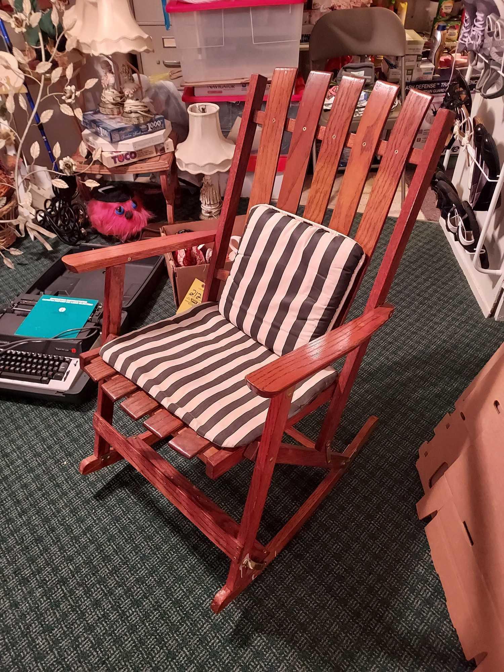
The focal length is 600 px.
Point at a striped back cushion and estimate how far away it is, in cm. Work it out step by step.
Location: (287, 279)
Edges: (252, 338), (321, 226)
Size in the image = sqrt((321 - 252)**2 + (338 - 226)**2) = 132 px
Physical size ~ 30.3 cm
Depth = focal length * physical size / size in the image = 600 * 30.3 / 132 = 137.7 cm
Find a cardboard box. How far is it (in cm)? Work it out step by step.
Location: (193, 271)
Edges: (173, 297), (238, 215)
Size in the image = sqrt((238 - 173)**2 + (297 - 215)**2) = 105 px
Physical size ~ 33.7 cm
Depth = focal length * physical size / size in the image = 600 * 33.7 / 105 = 192.6 cm
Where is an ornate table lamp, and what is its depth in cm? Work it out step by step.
Location: (205, 155)
Edges: (201, 102), (211, 218)
Size in the image = sqrt((211 - 201)**2 + (218 - 102)**2) = 116 px
Physical size ~ 41.7 cm
Depth = focal length * physical size / size in the image = 600 * 41.7 / 116 = 215.7 cm
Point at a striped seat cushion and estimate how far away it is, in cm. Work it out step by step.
Location: (205, 373)
Edges: (112, 340), (297, 409)
Size in the image = sqrt((297 - 112)**2 + (409 - 340)**2) = 197 px
Physical size ~ 43.2 cm
Depth = focal length * physical size / size in the image = 600 * 43.2 / 197 = 131.6 cm
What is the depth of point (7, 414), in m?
1.707
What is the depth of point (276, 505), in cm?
148.2
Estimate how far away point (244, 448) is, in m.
1.179
